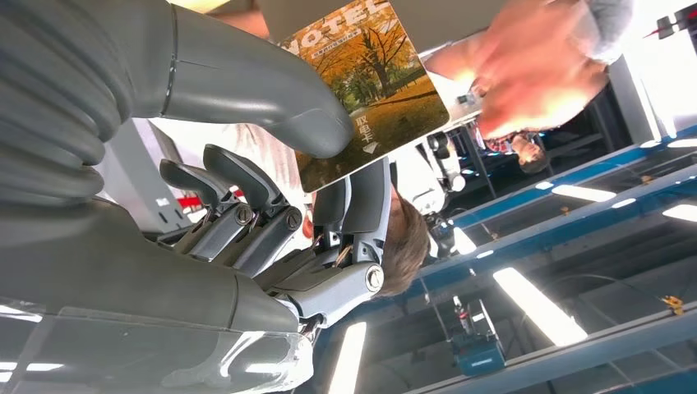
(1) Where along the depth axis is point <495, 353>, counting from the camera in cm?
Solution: 217 cm.
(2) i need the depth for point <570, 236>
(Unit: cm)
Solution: 349 cm.
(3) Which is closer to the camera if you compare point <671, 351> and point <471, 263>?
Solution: Point <671, 351>.
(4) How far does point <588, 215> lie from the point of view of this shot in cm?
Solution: 343 cm.
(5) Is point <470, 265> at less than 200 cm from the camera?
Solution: No.
